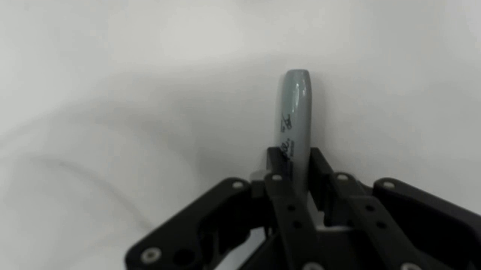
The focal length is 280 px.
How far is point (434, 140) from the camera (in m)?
0.180
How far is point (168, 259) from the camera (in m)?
0.081
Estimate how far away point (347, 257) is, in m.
0.084
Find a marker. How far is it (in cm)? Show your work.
Pixel: (296, 106)
Endpoints: (280, 134), (310, 135)
Size in pixels = sqrt((310 - 280)^2 + (135 - 134)^2) = 30 px
Real size ≈ 1.7 cm
Distance = focal length * real size / size in pixels = 280 * 1.7 / 30 = 15.9 cm
